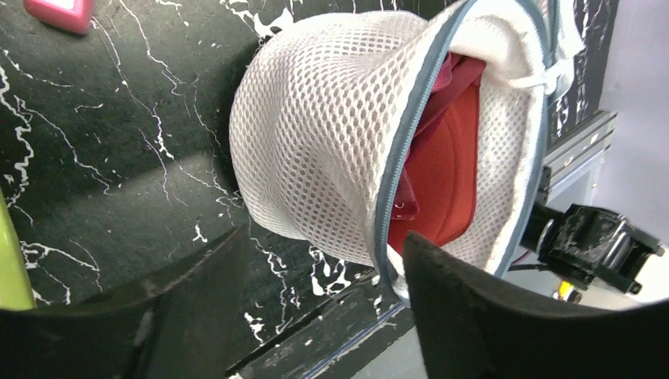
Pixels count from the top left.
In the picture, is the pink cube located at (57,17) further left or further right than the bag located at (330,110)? left
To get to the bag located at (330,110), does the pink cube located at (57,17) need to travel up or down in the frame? down
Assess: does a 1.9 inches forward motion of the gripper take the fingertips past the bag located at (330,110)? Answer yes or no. yes
